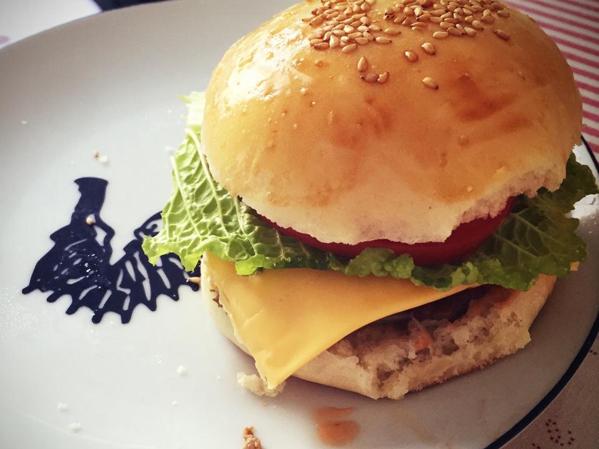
depth from camera for the melted cheese slice at [305, 309]
28.1 cm.

How far is the top bun at [391, 112] from where the picture was taken?
26.5 cm.

